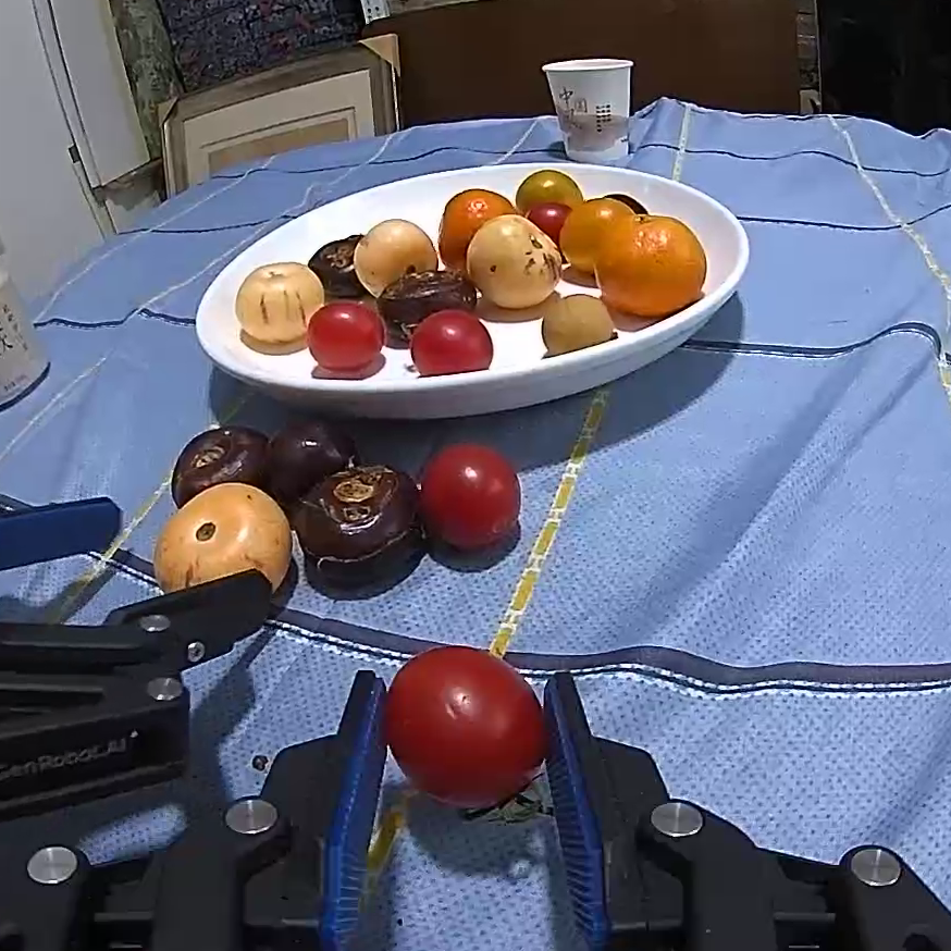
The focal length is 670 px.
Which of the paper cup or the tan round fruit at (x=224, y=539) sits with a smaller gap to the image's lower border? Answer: the tan round fruit
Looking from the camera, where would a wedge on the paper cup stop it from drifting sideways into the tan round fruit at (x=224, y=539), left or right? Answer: left
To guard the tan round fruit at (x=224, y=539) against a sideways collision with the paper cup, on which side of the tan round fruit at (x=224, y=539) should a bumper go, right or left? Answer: right
